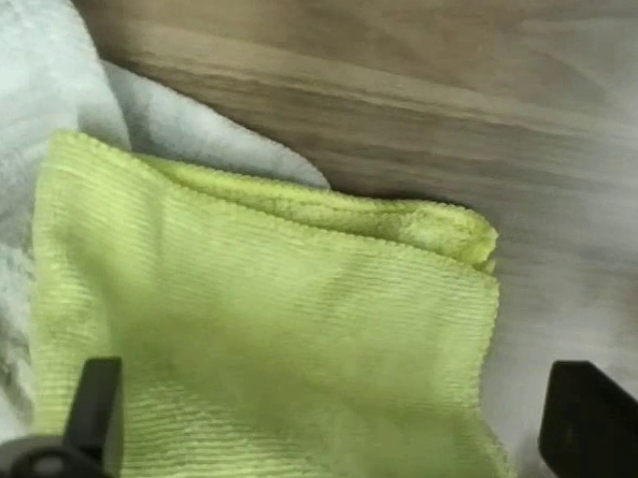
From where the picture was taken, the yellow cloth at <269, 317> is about 0.232 m away.
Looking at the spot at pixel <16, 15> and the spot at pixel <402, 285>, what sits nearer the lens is the spot at pixel <16, 15>.
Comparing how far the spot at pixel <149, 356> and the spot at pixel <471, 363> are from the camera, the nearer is the spot at pixel <149, 356>.
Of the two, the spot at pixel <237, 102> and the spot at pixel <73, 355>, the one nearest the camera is the spot at pixel <73, 355>.
